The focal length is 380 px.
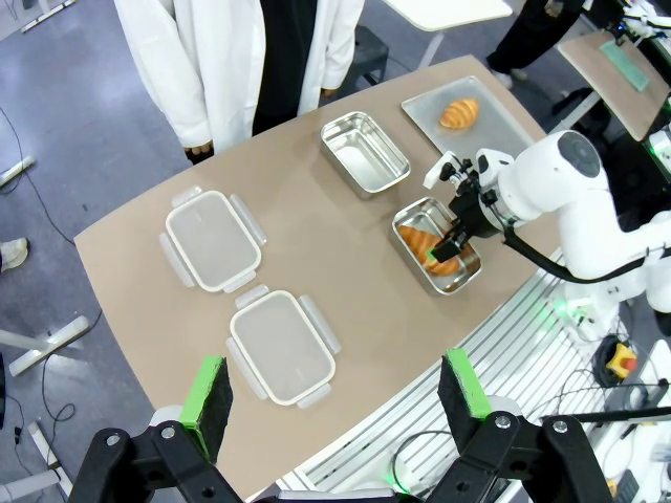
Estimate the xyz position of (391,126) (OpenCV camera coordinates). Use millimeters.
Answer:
(134, -310, 859)

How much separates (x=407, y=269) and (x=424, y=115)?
16.26 inches

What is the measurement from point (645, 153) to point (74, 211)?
282.8 centimetres

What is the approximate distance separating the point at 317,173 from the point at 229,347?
0.390 metres

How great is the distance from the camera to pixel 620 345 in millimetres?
880

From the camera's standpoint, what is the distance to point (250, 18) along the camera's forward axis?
1.749ft

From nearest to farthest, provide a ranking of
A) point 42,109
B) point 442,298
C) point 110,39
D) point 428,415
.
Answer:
1. point 442,298
2. point 428,415
3. point 42,109
4. point 110,39

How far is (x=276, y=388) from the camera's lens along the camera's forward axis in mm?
629

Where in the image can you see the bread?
(429,252)

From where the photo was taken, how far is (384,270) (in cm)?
73.5

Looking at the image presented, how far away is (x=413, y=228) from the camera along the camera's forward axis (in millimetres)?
743

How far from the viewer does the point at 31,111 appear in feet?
5.199

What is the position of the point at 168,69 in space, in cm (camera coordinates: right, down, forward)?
(-29.2, -32.8, 56.6)

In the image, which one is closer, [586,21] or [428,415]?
[428,415]

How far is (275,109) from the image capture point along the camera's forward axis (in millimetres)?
821

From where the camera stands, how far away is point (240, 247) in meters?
0.695

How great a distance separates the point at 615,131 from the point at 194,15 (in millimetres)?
3047

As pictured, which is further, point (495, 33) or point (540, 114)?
point (495, 33)
